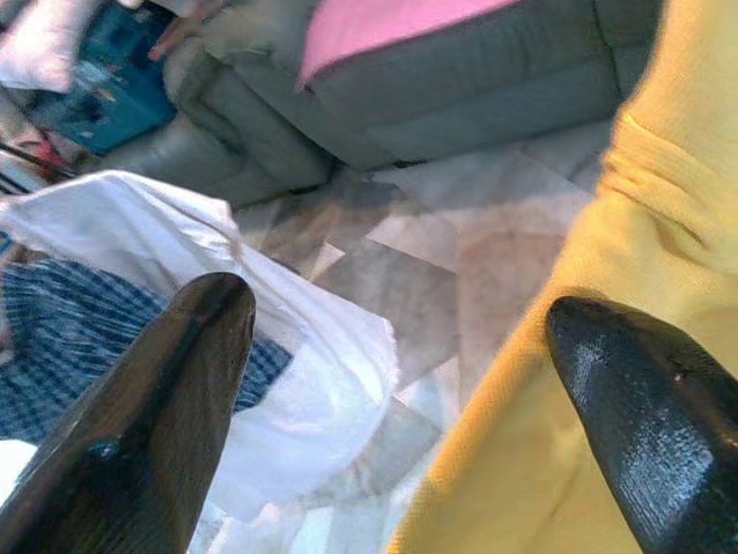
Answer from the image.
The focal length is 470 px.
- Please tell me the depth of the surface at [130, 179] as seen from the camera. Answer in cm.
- about 58.2 cm
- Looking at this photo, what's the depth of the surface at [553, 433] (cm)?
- about 11.3 cm
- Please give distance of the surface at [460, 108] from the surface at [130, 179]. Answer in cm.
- about 66.7 cm
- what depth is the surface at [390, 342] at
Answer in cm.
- about 83.5 cm
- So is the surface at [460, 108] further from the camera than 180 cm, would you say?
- nope
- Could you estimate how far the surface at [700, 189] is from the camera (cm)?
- about 10.8 cm
